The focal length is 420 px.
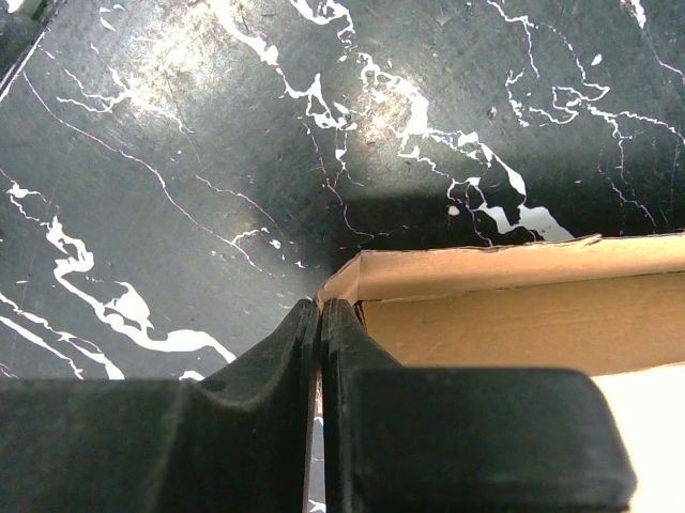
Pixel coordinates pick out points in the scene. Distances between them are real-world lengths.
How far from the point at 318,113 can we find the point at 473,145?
6.0 centimetres

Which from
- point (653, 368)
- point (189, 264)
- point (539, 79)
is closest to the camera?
point (653, 368)

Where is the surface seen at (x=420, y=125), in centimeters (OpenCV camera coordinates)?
(2.8, -5.0, 15.5)

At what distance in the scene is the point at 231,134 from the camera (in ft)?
0.499

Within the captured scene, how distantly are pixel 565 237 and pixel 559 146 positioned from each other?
40 mm

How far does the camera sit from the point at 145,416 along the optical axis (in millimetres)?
30

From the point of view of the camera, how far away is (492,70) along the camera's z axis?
14.8cm

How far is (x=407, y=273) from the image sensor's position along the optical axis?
14.5 cm

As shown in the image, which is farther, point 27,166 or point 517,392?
point 27,166

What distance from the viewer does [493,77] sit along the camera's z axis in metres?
0.149

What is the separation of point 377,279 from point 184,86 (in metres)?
0.094

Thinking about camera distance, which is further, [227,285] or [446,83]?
[227,285]

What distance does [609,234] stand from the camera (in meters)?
0.179

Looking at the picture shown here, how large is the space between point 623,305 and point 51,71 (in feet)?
0.709

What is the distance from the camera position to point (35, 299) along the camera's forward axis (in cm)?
17.6

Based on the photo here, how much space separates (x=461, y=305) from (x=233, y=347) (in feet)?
0.340

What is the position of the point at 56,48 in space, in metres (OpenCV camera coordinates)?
(-0.094, -0.070, 0.137)

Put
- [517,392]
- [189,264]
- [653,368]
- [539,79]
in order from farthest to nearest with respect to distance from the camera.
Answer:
[189,264]
[539,79]
[653,368]
[517,392]

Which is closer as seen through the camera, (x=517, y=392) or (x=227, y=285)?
(x=517, y=392)

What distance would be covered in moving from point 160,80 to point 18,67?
46 millimetres

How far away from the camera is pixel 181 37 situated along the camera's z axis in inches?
5.43

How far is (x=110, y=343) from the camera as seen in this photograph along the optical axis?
18.7cm

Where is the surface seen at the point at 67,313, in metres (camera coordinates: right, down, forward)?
(-0.118, 0.023, 0.179)
